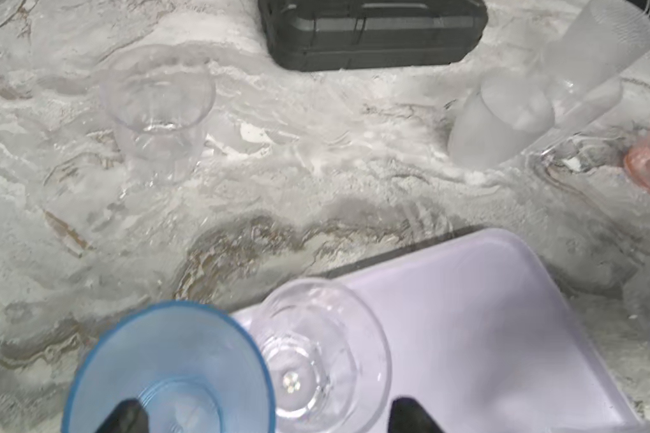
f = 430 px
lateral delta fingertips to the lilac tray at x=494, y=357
About 18.2 centimetres to the right.
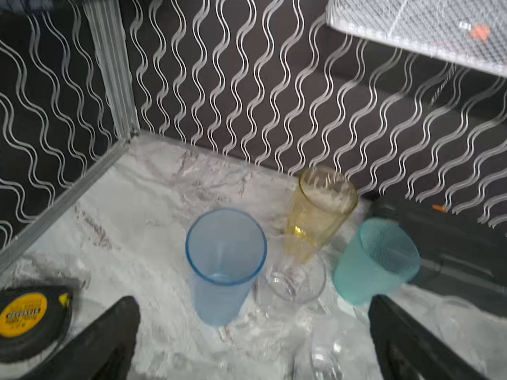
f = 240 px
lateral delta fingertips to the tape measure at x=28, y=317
About 24.1 centimetres to the left.
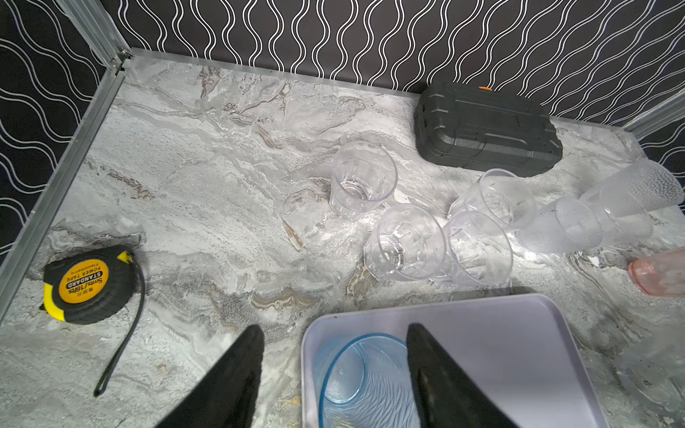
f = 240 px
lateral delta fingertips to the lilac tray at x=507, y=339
About 23.6 centimetres to the right.
